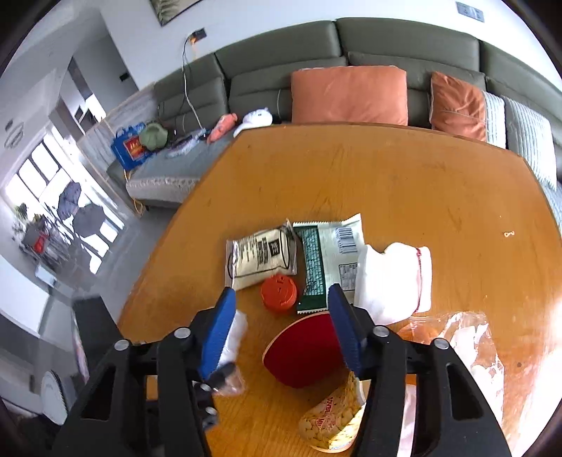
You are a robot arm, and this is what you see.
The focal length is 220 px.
### distance camera the spot at pixel (145, 190)
Report lengths in cm. Answer in a sentence.
In this image, the depth of the spot at pixel (145, 190) is roughly 116.2 cm.

### Which one's nearer, the spot at pixel (367, 99) or the spot at pixel (252, 160)? Answer in a sentence.
Comparing the spot at pixel (367, 99) and the spot at pixel (252, 160), the smaller distance from the camera belongs to the spot at pixel (252, 160).

### The spot at pixel (364, 296) — depth in cm? Answer in a sentence.
The spot at pixel (364, 296) sits 17.4 cm from the camera.

### Of the two, the spot at pixel (317, 327) and the spot at pixel (174, 109), which is closest to the camera? Answer in a sentence.
Comparing how far the spot at pixel (317, 327) and the spot at pixel (174, 109) are from the camera, the nearer is the spot at pixel (317, 327).

### From the camera, how far is the spot at pixel (100, 223) in cm? Answer in a sentence.
Measured from the camera, the spot at pixel (100, 223) is 185.3 cm away.

### what's the real distance the spot at pixel (364, 296) to the spot at pixel (145, 190)
Report lengths in cm. Answer in a sentence.
The segment joining the spot at pixel (364, 296) and the spot at pixel (145, 190) has a length of 141.2 cm.

